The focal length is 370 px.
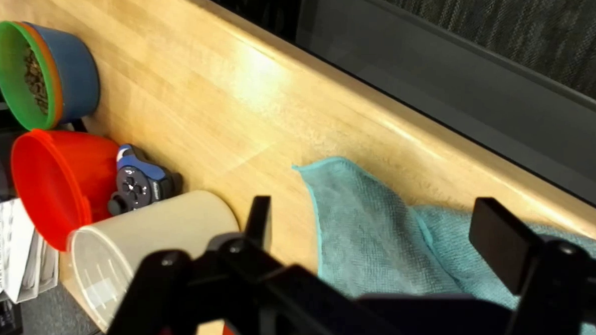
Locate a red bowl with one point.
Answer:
[61,184]

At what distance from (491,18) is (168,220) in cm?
113.3

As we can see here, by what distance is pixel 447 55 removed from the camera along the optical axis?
45.96 inches

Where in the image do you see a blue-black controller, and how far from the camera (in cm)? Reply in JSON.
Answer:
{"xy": [141, 181], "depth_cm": 36.5}

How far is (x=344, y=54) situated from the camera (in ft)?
4.429

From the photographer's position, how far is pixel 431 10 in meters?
1.153

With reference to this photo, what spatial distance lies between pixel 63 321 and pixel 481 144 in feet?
12.717

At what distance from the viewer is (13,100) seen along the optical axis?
17.43 inches

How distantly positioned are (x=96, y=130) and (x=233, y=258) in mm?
436

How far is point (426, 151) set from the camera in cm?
23.6

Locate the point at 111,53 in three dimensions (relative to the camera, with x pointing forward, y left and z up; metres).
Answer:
(0.404, 0.203, 0.125)

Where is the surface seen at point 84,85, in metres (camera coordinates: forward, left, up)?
(0.414, 0.238, 0.091)

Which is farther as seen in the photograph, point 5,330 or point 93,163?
point 5,330

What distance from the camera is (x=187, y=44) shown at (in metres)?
0.335

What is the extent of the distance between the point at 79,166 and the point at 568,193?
42.4 centimetres

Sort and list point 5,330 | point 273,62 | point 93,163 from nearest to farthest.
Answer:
point 273,62, point 93,163, point 5,330

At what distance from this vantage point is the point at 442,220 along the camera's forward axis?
9.31 inches

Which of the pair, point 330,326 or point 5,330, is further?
point 5,330

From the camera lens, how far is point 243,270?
0.102 m
